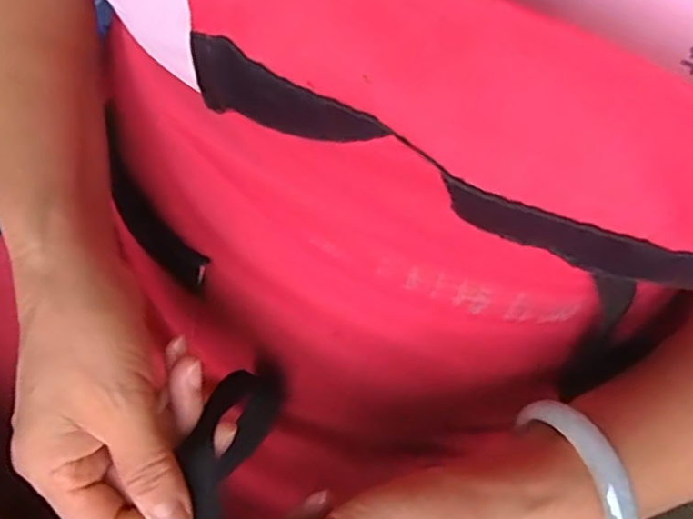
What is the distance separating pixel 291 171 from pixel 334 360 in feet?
0.357

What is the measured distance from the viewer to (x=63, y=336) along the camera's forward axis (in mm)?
253

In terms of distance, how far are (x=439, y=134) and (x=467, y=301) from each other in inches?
4.72

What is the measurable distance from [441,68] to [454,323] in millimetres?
146

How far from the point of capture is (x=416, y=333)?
319 millimetres

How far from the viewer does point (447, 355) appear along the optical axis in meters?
0.328

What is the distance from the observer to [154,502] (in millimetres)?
260

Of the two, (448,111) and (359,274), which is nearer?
(448,111)

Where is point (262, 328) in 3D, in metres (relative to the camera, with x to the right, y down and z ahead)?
(-0.043, 0.035, 0.349)

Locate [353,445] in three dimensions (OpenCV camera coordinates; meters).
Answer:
(0.004, 0.107, 0.391)

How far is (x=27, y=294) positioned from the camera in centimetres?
26.4

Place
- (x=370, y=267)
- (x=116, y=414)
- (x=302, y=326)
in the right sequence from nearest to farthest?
1. (x=116, y=414)
2. (x=370, y=267)
3. (x=302, y=326)

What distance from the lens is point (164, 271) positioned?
0.344 metres

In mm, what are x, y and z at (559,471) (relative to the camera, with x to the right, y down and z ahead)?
(80, 81, 267)

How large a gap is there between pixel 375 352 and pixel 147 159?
0.143 metres

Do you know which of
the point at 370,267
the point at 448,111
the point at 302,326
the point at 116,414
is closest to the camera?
the point at 448,111

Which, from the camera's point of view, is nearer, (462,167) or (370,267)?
(462,167)

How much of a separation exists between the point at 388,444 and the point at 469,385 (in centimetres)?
6.5

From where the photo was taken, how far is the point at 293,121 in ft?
0.829

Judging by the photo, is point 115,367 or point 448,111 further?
point 115,367

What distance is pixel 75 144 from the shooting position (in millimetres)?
310

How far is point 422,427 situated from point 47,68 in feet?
0.827

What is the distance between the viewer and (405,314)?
0.314 m
